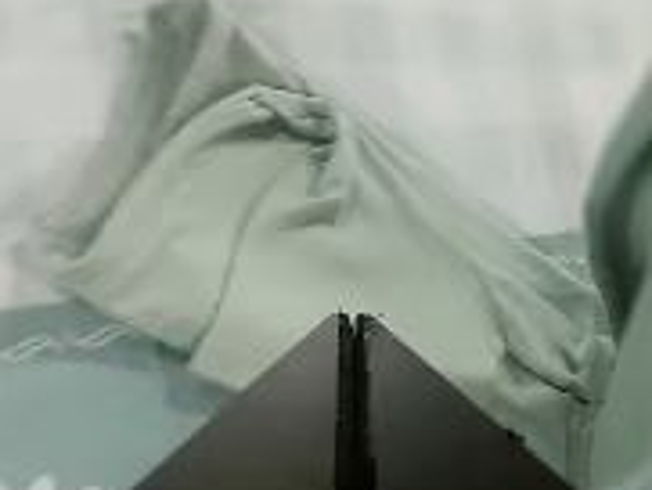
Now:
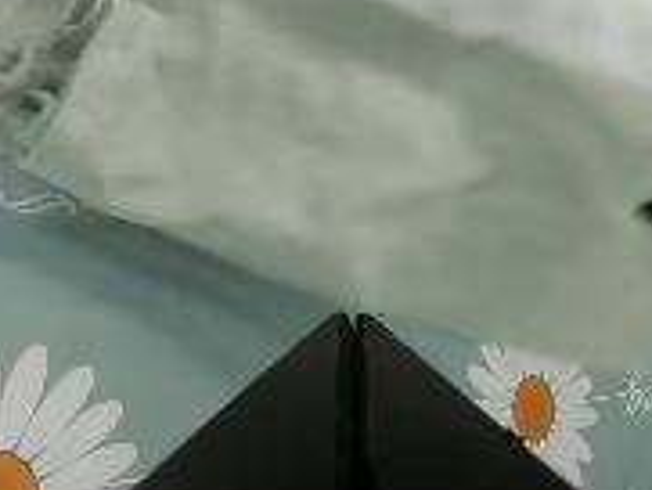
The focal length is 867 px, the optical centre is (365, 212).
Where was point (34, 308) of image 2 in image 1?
[25, 451]
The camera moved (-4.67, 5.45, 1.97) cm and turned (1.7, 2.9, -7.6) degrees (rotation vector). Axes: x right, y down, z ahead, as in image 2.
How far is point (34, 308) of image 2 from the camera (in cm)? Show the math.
In image 1: (25, 451)
Lens distortion: small
Corrected for the turn = (25, 451) rotated by (-1.7, -2.9, 7.6) degrees = (-61, 433)
Shift in y = 433 - 308 = 125 px
Pixels from centre = 433 - 212 = 221 px
Depth = (focal length * move down - pixels from centre * move ahead) / shift = (867 * 5.45 - 221 * 1.97) / 125 = (4725.15 - 435.37) / 125 = 4289.78 / 125 = 34.3 cm
